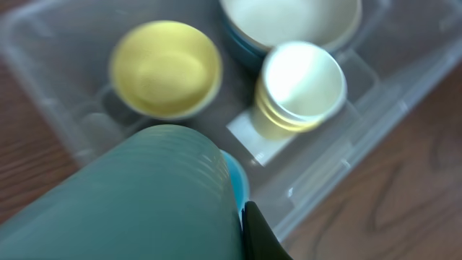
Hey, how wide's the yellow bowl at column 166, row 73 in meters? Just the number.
0.124

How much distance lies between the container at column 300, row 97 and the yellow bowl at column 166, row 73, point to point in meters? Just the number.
0.181

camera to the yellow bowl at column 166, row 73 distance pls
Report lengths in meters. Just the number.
0.309

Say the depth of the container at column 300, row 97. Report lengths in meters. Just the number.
0.219

